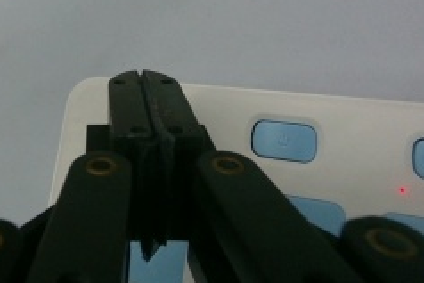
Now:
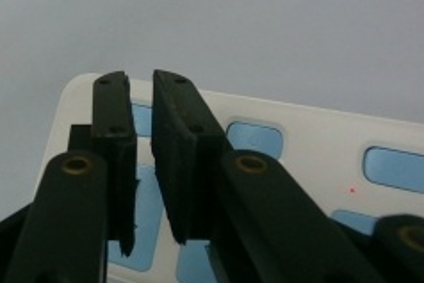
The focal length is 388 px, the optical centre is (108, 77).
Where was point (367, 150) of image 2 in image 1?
[417, 142]
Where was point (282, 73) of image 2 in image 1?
[306, 57]
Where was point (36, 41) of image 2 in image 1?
[35, 42]
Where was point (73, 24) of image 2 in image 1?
[73, 19]
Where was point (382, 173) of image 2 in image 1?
out of view
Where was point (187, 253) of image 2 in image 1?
hidden
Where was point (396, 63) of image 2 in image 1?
out of view
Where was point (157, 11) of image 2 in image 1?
out of view
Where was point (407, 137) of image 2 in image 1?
out of view
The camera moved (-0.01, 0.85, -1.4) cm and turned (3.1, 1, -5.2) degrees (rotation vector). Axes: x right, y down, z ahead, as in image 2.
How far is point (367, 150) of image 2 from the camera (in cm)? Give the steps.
Same point in image 1: (417, 142)
Lens distortion: small
With the camera's turn undone = (417, 142) rotated by (-3.1, -1, 5.2) degrees = (402, 190)
Shift in y = 190 - 150 = 40 px
Pixels from centre = 190 - 77 = 113 px
Depth = (focal length * move down - pixels from centre * move ahead) / shift = (388 * 0.85 - 113 * (-1.4)) / 40 = (329.8 - (-158.2)) / 40 = 488 / 40 = 12.2 cm
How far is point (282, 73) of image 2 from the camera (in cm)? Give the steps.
Same point in image 1: (306, 57)
Lens distortion: small
With the camera's turn undone = (306, 57) rotated by (-3.1, -1, 5.2) degrees = (298, 96)
Shift in y = 96 - 73 = 23 px
Pixels from centre = 96 - 77 = 19 px
Depth = (focal length * move down - pixels from centre * move ahead) / shift = (388 * 0.85 - 19 * (-1.4)) / 23 = (329.8 - (-26.6)) / 23 = 356.4 / 23 = 15.5 cm
